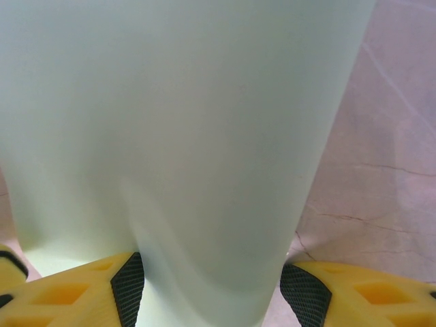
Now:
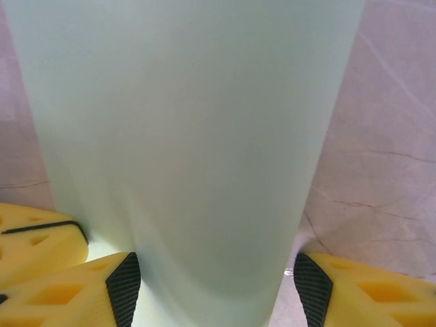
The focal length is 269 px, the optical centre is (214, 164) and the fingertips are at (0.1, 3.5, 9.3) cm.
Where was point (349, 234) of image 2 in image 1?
[339, 246]
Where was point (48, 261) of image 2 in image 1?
out of view
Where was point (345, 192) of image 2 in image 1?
[335, 205]
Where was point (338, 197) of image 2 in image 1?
[328, 210]
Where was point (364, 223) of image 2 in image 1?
[353, 235]
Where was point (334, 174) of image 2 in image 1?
[323, 186]
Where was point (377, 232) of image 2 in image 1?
[367, 244]
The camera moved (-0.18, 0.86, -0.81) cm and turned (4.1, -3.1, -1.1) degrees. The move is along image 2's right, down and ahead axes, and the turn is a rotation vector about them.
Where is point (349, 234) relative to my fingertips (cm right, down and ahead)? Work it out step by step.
Match in image 1: (339, 246)
Lens distortion: small
With the camera's turn undone = (339, 246) rotated by (-4.1, 3.1, 1.1) degrees = (359, 273)
Parallax in y = 273 - 234 = 39 px
Pixels from centre = 273 - 164 = 109 px
Depth = (focal length * move down - pixels from centre * move ahead) / parallax = (269 * 0.86 - 109 * (-0.81)) / 39 = (231.34 - (-88.29)) / 39 = 319.63 / 39 = 8.2 cm
Right of the camera = (x - centre x) * depth / focal length = (349 - 214) * 8.2 / 269 = 4.1 cm
Down from the camera = (y - centre y) * depth / focal length = (234 - 164) * 8.2 / 269 = 2.1 cm
From the fingertips = (right, down, depth) - fingertips = (4.1, 2.1, 8.2) - (0.1, 3.5, 9.3) = (4.0, -1.4, -1.1) cm
Would closing now pinch that exact spot? maybe
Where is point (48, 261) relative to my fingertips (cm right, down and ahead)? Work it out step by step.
Match in image 1: out of view, so can't triangulate
Estimated depth ≈ 8.6 cm
Right of the camera ≈ -5.4 cm
Down from the camera ≈ 3.2 cm
From the fingertips = (right, down, depth) - fingertips = (-5.4, 3.2, 8.6) - (0.1, 3.5, 9.3) = (-5.5, -0.3, -0.7) cm
Would closing now pinch that exact spot? no
